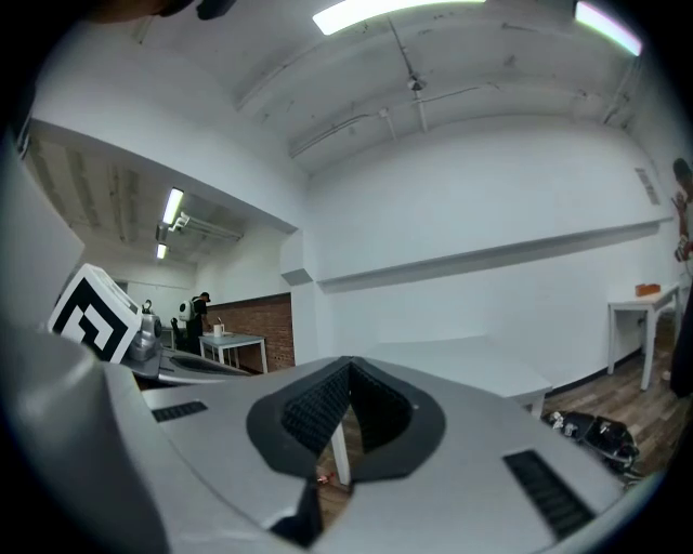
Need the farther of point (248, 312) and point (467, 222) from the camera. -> point (248, 312)
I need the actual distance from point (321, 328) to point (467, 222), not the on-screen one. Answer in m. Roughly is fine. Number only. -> 1.9
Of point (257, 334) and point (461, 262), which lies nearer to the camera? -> point (461, 262)
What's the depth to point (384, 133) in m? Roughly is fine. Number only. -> 1.7
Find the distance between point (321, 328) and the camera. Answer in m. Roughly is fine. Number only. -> 1.9
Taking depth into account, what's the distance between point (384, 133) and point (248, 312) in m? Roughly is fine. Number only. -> 3.9
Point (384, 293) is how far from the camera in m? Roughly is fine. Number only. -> 1.7
